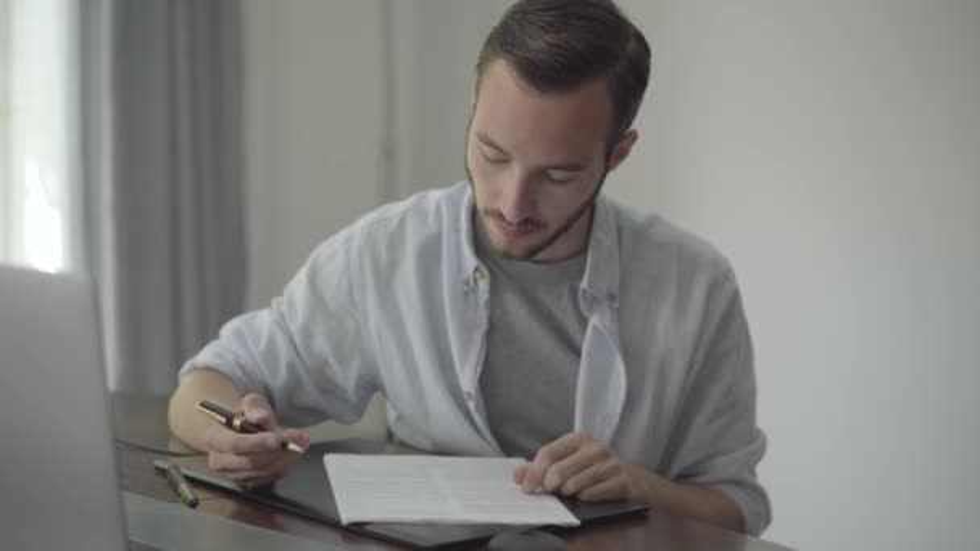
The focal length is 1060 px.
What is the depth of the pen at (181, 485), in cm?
117.2
